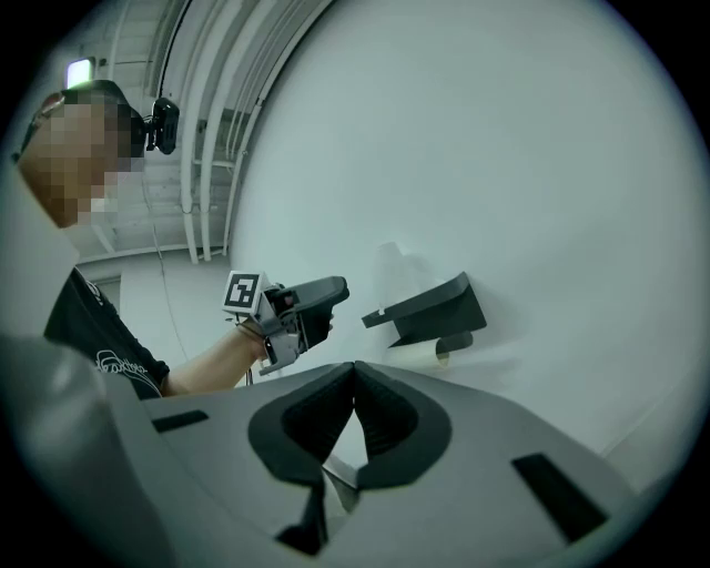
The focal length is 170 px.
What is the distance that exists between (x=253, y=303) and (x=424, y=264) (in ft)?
0.933

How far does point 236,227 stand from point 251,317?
68.45 inches

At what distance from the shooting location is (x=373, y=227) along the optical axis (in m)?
0.357

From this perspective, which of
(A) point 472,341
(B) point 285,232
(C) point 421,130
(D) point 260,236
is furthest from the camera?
(D) point 260,236

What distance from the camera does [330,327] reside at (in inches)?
11.73

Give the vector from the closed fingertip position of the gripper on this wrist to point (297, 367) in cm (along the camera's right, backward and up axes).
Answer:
(-28.8, -67.3, -39.0)

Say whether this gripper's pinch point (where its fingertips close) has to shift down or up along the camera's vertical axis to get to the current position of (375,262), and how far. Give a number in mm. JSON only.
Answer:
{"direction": "up", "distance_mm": 95}

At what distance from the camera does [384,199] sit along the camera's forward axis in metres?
0.327

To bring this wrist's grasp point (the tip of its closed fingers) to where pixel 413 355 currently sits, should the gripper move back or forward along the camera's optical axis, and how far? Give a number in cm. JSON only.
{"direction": "forward", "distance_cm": 11.5}

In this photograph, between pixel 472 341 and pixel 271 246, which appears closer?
pixel 472 341

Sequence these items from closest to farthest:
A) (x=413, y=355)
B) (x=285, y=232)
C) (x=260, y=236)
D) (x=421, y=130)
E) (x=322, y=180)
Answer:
1. (x=413, y=355)
2. (x=421, y=130)
3. (x=322, y=180)
4. (x=285, y=232)
5. (x=260, y=236)

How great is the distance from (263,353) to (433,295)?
0.263 metres

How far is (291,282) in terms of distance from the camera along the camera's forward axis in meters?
0.671

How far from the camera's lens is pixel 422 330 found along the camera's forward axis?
308 millimetres

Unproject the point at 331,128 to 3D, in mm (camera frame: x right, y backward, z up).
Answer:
(-74, -401, 466)

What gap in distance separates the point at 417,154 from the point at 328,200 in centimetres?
26.6

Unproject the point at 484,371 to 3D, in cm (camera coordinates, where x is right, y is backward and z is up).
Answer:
(22.5, -23.0, -15.7)

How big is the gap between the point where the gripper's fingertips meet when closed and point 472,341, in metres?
0.177

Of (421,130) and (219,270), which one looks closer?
(421,130)

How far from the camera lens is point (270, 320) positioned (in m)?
0.208

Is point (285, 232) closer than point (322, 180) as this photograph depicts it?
No

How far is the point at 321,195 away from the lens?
46.6 cm

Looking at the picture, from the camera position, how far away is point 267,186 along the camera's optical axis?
0.768 metres

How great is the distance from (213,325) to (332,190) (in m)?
2.220

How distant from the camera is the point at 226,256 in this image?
6.824ft

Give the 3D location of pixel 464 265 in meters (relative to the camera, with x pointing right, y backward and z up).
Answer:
(0.176, -0.244, 0.025)
